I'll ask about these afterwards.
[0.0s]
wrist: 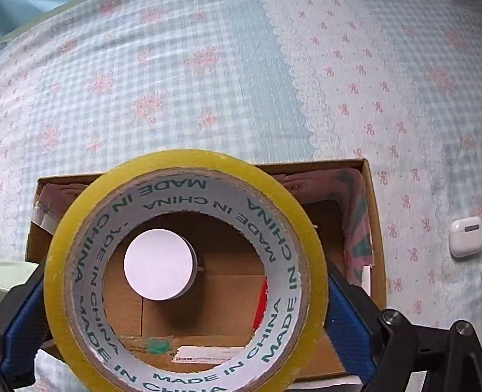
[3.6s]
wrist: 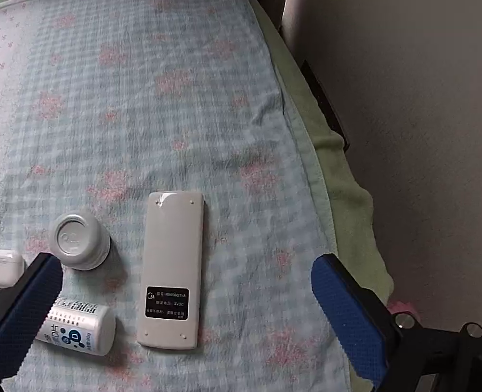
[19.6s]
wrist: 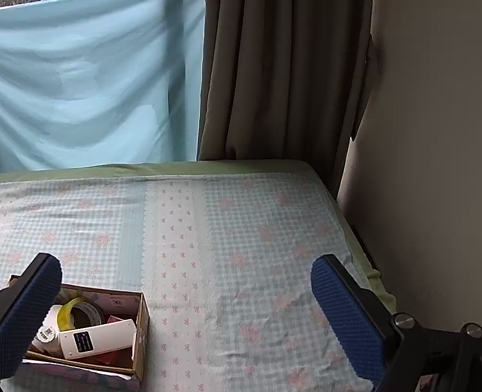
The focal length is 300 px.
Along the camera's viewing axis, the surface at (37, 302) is 8.2 cm out.
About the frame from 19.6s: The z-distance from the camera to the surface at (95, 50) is 89.8 cm.
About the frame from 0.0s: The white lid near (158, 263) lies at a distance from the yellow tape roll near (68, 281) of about 18.8 cm.
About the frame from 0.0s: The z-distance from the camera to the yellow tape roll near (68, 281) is 8.1 cm.
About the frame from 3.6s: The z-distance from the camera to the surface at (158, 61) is 37.3 cm.
